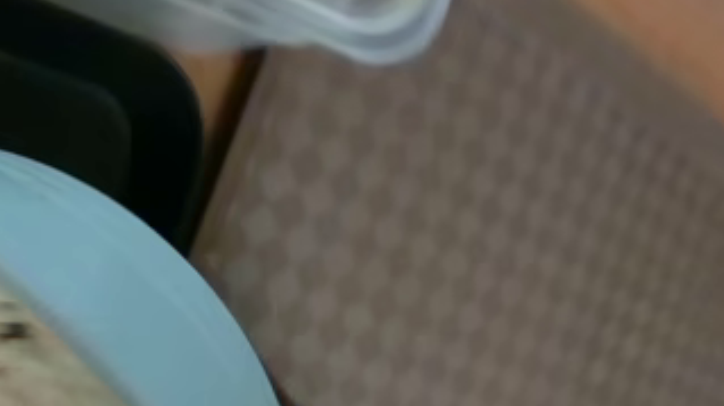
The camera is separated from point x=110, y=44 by 19 cm.
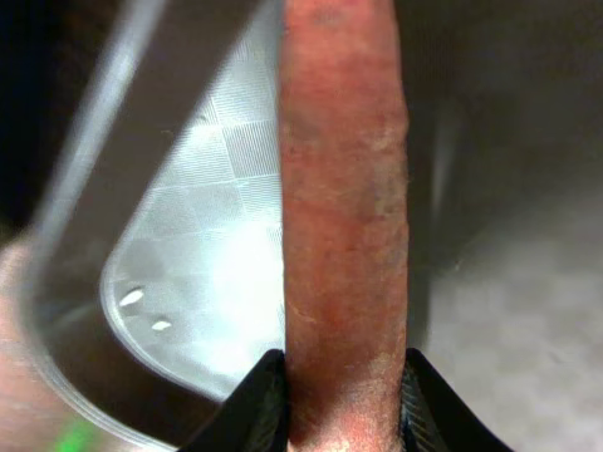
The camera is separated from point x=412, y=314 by 11 cm.
